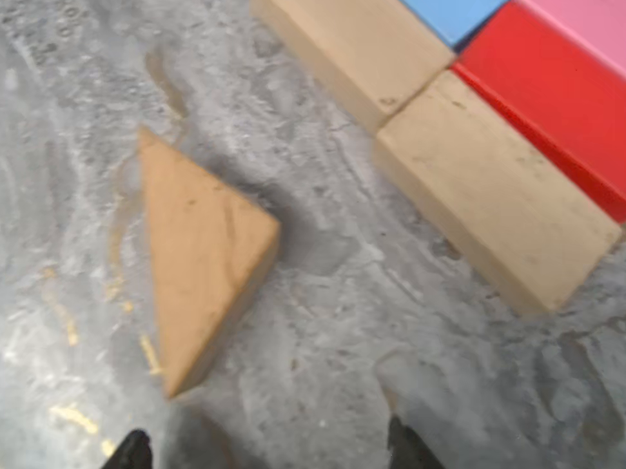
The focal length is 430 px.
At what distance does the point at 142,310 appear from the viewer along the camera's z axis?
113 millimetres

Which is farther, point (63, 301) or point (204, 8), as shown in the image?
point (204, 8)

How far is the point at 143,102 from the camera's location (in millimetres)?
127

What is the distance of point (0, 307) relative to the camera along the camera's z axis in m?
0.11

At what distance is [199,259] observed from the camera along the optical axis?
3.74 inches

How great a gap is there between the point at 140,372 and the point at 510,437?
0.10 m

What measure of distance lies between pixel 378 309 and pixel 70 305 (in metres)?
0.08

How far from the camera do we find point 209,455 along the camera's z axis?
0.11 meters

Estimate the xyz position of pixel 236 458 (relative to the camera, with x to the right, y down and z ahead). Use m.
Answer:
(-0.019, 0.051, 0.107)

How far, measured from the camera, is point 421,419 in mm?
115

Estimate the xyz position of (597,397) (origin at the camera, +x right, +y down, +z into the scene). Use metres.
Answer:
(0.073, 0.039, 0.122)

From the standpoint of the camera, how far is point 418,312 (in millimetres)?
122

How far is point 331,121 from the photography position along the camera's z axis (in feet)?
0.44

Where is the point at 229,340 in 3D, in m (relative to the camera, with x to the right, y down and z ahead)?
(-0.023, 0.026, 0.113)

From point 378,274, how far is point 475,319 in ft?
0.09

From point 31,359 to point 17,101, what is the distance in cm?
7.2

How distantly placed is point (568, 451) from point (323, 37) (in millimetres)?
121

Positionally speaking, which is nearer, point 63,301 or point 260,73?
point 63,301

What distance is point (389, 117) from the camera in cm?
12.2
